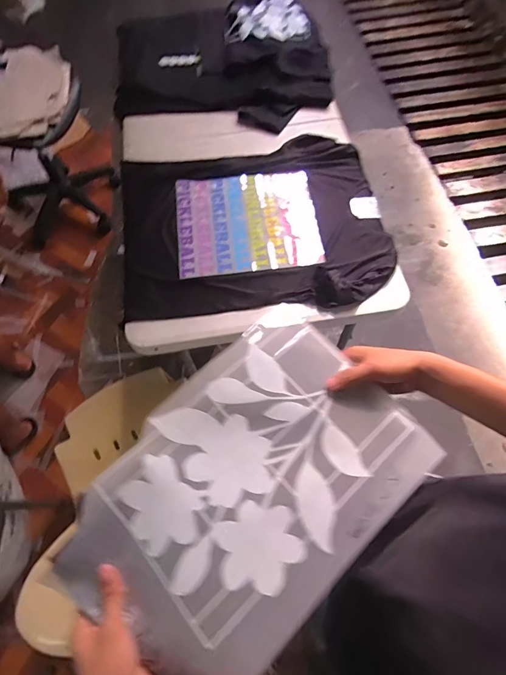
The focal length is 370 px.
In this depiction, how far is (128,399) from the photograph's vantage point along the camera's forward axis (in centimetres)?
102.1

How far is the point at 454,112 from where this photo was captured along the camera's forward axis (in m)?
2.159

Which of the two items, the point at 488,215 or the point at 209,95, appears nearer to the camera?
the point at 209,95

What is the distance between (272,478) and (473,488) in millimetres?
212

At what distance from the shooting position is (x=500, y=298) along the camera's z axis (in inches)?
64.85

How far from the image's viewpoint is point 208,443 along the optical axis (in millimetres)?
446

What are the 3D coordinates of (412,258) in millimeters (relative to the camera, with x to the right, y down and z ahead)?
(729, -364, 1693)

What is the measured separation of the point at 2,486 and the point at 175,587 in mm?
922

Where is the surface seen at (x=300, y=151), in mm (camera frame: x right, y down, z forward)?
(123, -485, 961)

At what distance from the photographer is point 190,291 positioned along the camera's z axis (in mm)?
797

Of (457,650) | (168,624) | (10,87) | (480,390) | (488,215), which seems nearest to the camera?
(457,650)

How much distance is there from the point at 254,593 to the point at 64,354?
141.5 centimetres

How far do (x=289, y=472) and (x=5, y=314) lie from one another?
1676 mm

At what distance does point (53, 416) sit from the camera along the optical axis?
56.50 inches

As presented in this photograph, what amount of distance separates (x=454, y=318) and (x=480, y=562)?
1498mm

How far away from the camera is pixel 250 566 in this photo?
395 mm

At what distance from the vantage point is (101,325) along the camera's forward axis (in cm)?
154.5

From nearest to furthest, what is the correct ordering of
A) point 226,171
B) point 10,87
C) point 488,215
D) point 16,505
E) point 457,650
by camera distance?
point 457,650, point 226,171, point 16,505, point 10,87, point 488,215

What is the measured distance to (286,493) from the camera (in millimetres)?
427

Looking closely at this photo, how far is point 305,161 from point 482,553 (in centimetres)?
91.2

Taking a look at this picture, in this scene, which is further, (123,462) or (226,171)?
(226,171)

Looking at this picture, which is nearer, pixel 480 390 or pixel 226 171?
pixel 480 390

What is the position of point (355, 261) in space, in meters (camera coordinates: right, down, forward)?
(0.224, -0.166, 0.808)
